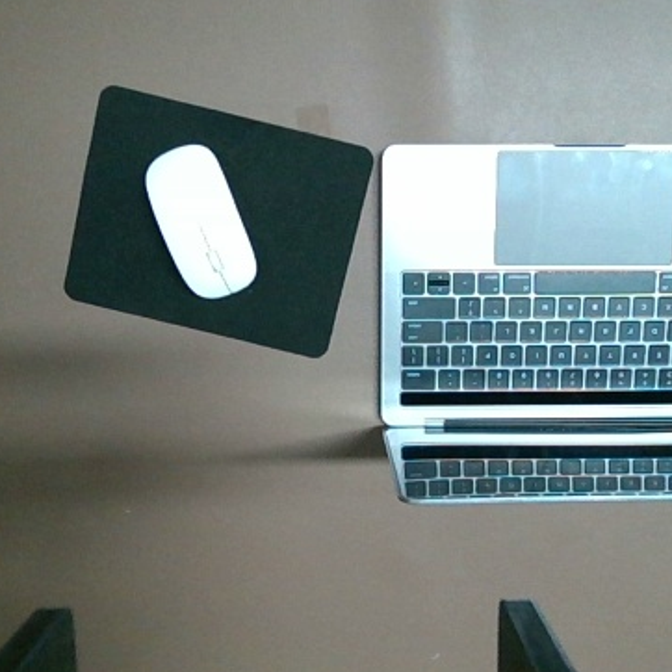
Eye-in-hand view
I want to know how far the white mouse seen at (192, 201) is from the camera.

About 512 mm.

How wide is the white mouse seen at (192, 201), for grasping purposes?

About 56 mm.

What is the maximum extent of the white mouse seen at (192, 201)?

About 111 mm.

